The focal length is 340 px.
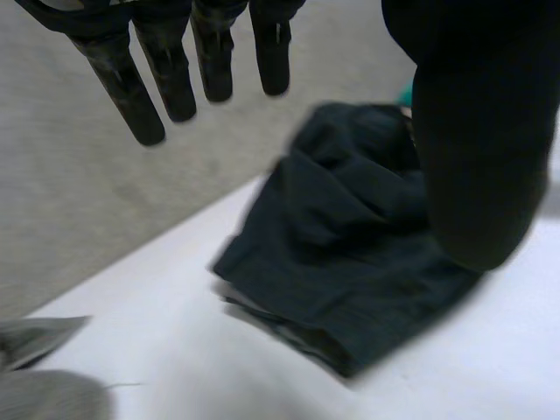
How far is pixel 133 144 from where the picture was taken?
618 millimetres
